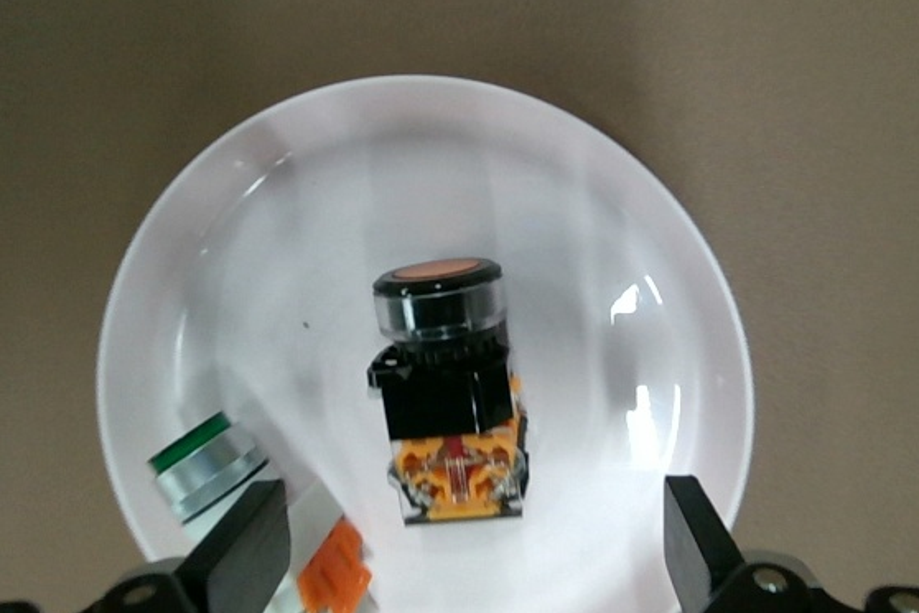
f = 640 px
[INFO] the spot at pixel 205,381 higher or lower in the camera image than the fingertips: higher
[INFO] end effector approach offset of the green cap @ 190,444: 1 cm
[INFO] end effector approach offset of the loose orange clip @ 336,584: 1 cm
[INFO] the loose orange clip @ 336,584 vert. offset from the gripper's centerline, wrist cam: 3 cm down
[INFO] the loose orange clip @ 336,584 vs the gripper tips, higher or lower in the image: lower
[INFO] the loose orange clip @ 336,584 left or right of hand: left
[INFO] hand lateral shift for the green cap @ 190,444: 8 cm left
